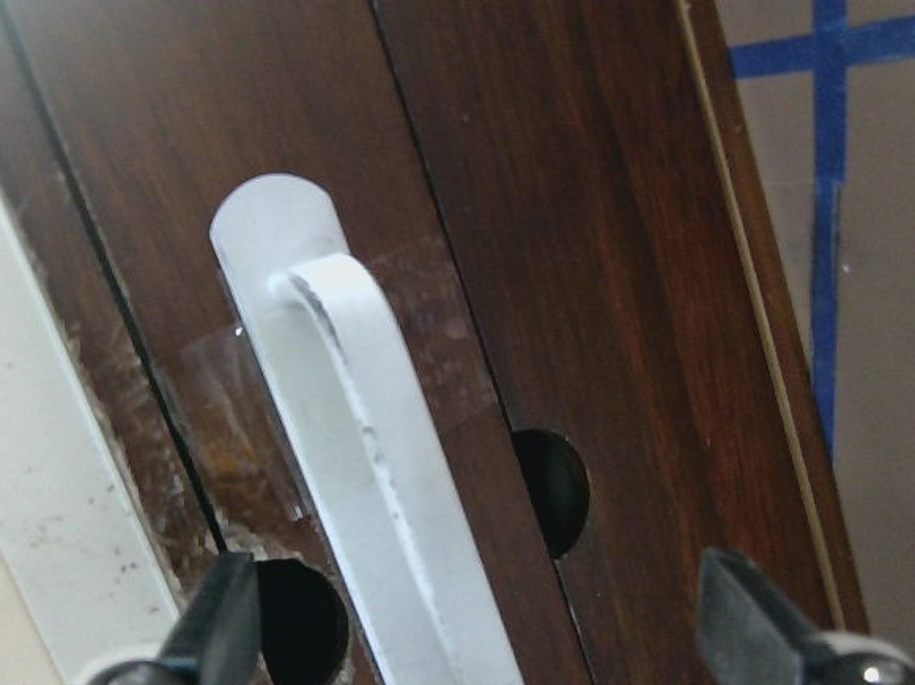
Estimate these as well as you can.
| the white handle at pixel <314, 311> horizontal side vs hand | Left |
